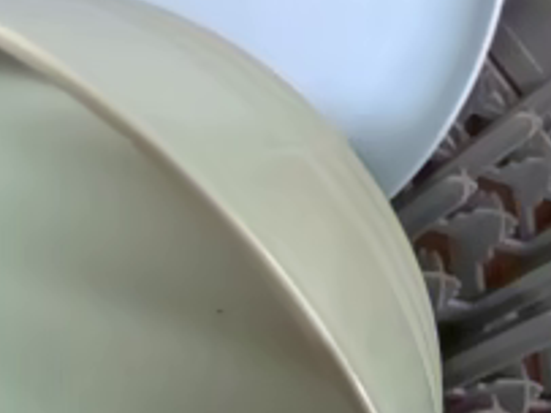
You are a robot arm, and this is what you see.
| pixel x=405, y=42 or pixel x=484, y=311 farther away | pixel x=484, y=311 |
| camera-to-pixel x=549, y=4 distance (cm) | 44 |
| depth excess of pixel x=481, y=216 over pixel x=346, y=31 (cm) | 14 |
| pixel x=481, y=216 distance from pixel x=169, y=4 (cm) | 17 |
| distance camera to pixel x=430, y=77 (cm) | 21 |
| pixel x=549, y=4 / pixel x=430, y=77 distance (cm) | 26 |
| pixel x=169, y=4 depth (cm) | 24 |
